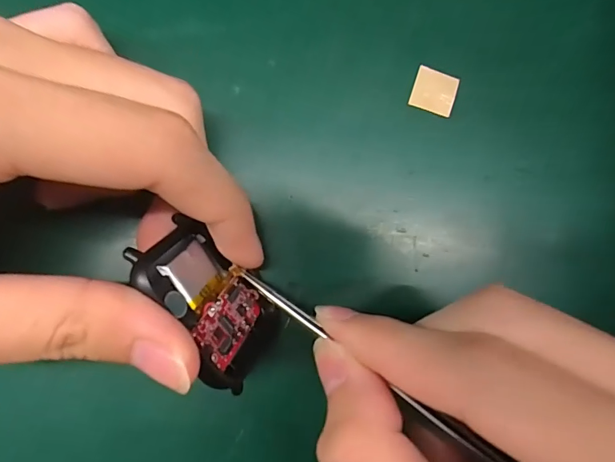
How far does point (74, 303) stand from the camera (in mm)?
97

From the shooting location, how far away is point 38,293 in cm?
9.6

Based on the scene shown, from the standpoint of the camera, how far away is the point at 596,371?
0.096 metres

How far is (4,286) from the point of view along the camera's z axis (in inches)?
3.74

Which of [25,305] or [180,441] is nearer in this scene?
[25,305]

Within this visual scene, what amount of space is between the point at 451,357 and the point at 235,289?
6.7 cm

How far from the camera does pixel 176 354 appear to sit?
101 mm

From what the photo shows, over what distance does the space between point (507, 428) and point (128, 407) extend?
110 millimetres

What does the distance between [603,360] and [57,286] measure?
0.125 metres

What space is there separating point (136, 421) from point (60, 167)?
8.9 centimetres

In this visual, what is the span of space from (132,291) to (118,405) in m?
0.056

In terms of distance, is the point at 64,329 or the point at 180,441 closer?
the point at 64,329

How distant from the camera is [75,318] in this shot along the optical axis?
0.096m

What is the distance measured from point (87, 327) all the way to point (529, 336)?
0.336ft

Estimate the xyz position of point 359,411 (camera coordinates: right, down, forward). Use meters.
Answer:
(0.013, 0.044, 0.104)

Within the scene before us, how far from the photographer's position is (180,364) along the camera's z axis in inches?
3.95

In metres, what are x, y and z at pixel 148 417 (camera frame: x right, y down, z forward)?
(-0.051, 0.059, 0.137)

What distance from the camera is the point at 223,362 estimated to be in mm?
119

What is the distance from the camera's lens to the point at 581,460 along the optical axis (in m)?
0.082

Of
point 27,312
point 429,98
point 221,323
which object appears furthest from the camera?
point 429,98

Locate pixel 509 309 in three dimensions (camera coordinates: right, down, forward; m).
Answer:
(0.050, 0.019, 0.105)

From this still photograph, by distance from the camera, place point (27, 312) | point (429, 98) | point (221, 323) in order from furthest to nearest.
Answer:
point (429, 98), point (221, 323), point (27, 312)

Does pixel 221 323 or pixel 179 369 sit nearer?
pixel 179 369
